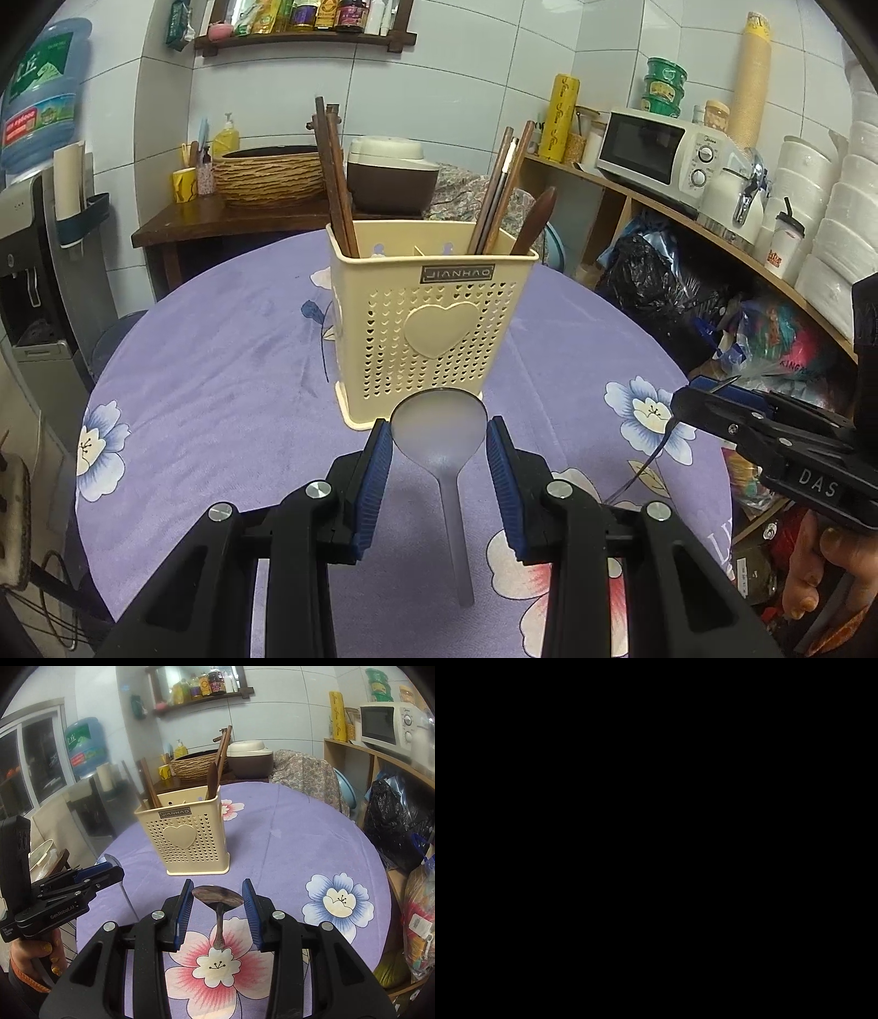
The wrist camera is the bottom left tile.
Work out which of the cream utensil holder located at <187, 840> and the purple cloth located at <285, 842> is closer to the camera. the cream utensil holder
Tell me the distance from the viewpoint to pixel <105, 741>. Somewhere near 81.2 cm.
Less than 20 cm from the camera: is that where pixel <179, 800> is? No
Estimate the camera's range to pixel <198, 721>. 102.0 cm from the camera.
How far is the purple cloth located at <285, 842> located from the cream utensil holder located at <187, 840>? Around 22.0 cm, point to point.
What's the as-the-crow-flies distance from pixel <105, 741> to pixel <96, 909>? Close to 112.2 cm.
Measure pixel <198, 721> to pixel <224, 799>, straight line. Approximately 87.9 cm.
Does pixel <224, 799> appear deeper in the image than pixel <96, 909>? Yes
